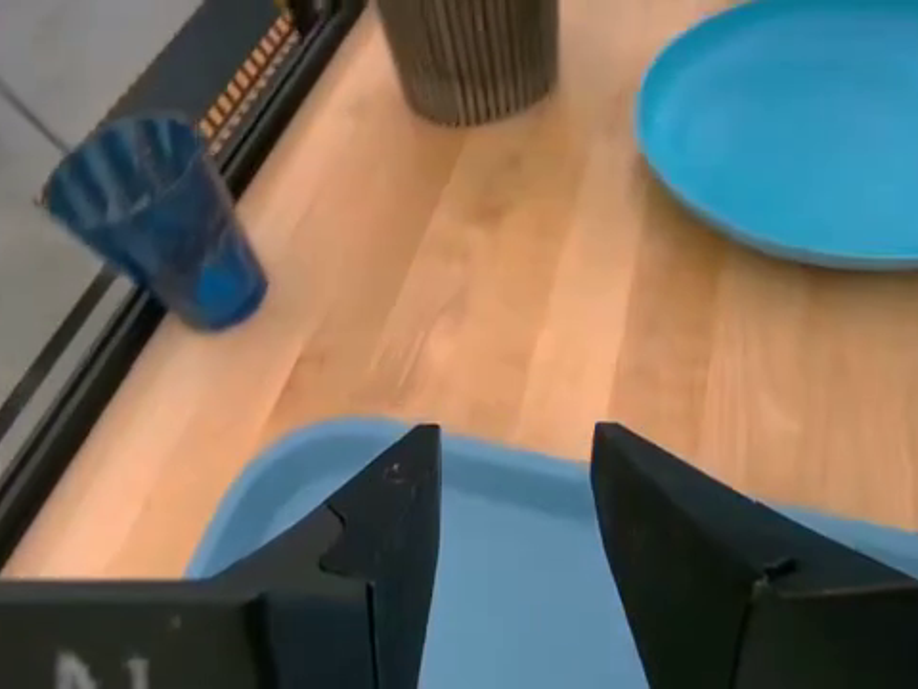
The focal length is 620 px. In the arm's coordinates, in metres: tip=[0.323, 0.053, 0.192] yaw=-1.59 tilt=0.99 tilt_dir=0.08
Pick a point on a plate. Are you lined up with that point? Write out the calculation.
Plate: at (853, 121)
Spot straight below the gripper: (561, 658)
Error right in the image ≈ 0.216 m
Error up in the image ≈ 0.298 m
Image right, in the arm's axes = (cos(yaw), sin(yaw)) = (cos(-1.59), sin(-1.59)) = (-0.019, -1.000)
Image up, in the arm's axes = (-sin(yaw), cos(yaw)) = (1.000, -0.019)
Move = error right · image right + error up · image up = 0.216 · (-0.019, -1.000) + 0.298 · (1.000, -0.019) = (0.294, -0.222) m
Target = tip + move = (0.323, 0.053) + (0.294, -0.222) = (0.617, -0.169) m
Distance to move = √(0.294² + (-0.222)²) = 0.368 m
Lined up (within 0.02 m)? 0.368 ≥ 0.02, so no
